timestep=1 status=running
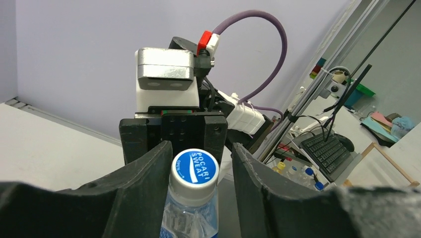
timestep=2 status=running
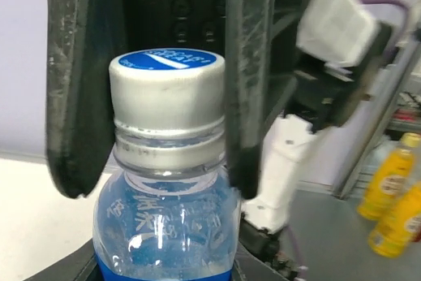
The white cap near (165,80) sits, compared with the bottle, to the left in the photo.
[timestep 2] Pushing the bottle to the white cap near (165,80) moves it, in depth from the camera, closer
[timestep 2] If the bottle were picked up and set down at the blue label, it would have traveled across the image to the left.
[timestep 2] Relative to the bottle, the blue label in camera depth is closer.
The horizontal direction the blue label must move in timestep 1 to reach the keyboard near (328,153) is right.
